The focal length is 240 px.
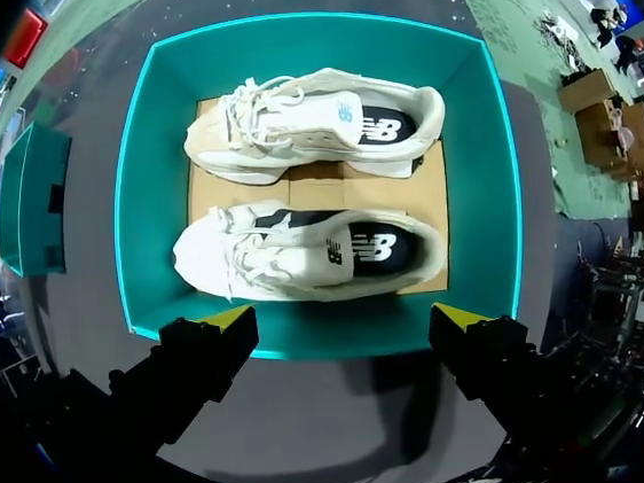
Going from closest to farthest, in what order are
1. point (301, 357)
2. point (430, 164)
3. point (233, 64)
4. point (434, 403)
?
point (301, 357) → point (233, 64) → point (430, 164) → point (434, 403)

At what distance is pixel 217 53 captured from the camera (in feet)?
0.624

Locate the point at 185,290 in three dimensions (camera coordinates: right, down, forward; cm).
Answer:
(-17.9, 6.7, 27.8)

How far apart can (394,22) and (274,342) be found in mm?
307

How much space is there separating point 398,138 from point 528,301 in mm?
375

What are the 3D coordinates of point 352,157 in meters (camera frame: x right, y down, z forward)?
(0.027, -0.077, 0.214)

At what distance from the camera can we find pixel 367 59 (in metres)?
0.217

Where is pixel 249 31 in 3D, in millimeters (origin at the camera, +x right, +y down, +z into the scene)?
(-79, -202, 165)

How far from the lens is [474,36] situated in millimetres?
280

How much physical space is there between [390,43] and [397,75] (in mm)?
63

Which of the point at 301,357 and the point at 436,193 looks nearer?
the point at 301,357

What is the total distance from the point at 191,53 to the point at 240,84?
0.287ft

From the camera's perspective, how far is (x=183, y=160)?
27.4 centimetres

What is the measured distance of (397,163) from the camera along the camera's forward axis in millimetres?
261

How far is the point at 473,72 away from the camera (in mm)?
182

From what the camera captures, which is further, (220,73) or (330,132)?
(220,73)

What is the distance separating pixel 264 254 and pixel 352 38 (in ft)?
0.764

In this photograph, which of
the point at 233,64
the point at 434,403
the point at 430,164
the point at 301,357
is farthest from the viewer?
the point at 434,403

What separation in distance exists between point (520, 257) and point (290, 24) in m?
0.308

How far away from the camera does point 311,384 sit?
1.038 feet

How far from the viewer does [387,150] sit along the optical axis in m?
0.206

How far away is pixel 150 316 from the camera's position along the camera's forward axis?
0.195 metres

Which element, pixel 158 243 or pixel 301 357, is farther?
pixel 158 243
